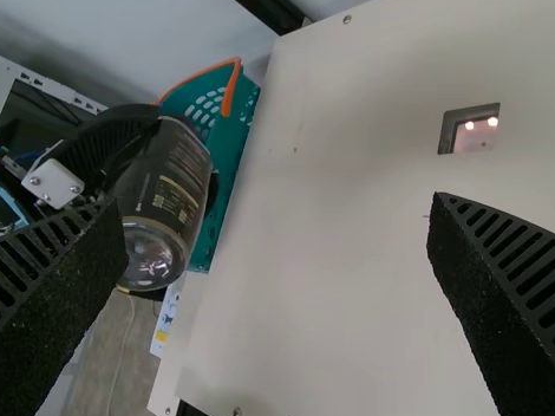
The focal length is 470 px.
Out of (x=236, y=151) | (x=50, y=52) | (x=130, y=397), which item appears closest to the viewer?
(x=236, y=151)

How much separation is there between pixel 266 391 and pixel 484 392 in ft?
0.889

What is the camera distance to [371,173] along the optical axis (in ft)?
1.790

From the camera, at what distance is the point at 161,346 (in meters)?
1.294

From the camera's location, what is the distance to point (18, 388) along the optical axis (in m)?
0.080

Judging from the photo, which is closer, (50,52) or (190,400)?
(190,400)

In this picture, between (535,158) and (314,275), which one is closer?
(535,158)

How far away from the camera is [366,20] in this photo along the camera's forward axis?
2.111 feet

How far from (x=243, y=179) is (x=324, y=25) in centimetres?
26.8

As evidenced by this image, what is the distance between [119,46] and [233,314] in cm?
79.3

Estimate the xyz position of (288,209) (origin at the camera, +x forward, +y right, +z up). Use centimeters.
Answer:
(63.6, 1.6, -0.3)

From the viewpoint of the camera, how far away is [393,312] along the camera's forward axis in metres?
0.462

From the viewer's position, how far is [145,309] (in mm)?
2333

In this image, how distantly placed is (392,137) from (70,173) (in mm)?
344

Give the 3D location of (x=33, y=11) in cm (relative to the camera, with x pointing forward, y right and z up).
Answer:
(107.7, -54.9, 44.3)

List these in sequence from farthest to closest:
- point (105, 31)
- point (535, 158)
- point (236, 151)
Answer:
1. point (105, 31)
2. point (236, 151)
3. point (535, 158)

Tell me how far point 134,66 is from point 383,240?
968 millimetres

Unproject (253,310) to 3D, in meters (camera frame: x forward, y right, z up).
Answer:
(0.625, -0.032, -0.137)

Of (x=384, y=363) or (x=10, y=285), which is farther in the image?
(x=384, y=363)

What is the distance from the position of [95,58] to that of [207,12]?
0.470 meters

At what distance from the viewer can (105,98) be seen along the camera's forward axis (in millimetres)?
1507

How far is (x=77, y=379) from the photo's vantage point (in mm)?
2690

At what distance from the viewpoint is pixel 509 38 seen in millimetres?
462
